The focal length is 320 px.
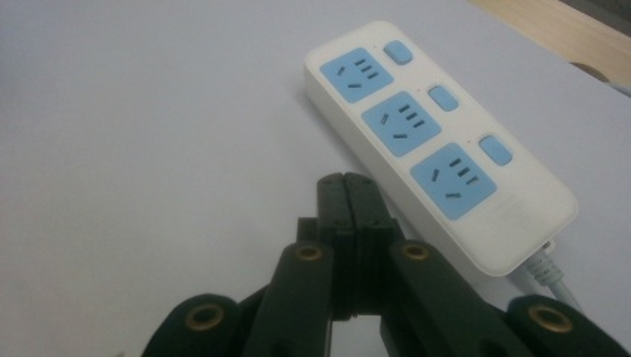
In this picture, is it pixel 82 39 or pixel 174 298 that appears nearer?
pixel 174 298

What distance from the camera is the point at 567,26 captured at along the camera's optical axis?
0.299 meters

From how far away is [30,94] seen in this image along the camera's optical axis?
0.726ft

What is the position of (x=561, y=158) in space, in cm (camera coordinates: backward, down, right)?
(-21.2, -1.3, 16.3)

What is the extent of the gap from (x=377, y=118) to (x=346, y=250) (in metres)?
0.118

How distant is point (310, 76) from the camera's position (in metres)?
0.201

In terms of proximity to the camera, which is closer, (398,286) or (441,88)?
(398,286)

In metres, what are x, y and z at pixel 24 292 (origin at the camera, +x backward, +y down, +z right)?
(-0.169, 0.060, -0.152)

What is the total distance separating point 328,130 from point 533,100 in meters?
0.151

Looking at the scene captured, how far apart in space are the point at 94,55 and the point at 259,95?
0.130 m

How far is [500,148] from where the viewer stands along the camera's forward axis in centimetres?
17.7

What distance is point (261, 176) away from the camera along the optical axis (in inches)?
7.89

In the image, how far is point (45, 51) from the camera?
0.779ft

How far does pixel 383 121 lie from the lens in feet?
0.598

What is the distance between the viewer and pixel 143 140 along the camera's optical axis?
0.209m

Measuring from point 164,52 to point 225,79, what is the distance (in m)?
0.054

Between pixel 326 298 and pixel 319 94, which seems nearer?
pixel 326 298

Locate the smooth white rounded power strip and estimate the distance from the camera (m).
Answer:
(438, 142), 0.177 m
